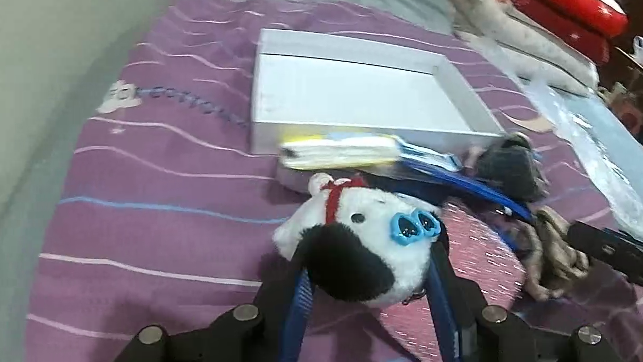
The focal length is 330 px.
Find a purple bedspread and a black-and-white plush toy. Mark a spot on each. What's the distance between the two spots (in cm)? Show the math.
Purple bedspread: pixel (159, 218), depth ≈ 17.1 cm
Black-and-white plush toy: pixel (358, 232), depth ≈ 11.0 cm
Difference in the image plane ≈ 12.5 cm
Depth difference = 17.1 - 11.0 = 6.1 cm
Straight-line distance = sqrt(difference in the image plane^2 + depth difference^2) = sqrt(12.5^2 + 6.1^2) = 13.9 cm
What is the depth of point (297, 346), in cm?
8.1
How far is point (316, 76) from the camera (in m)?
0.391
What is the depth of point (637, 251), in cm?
13.7
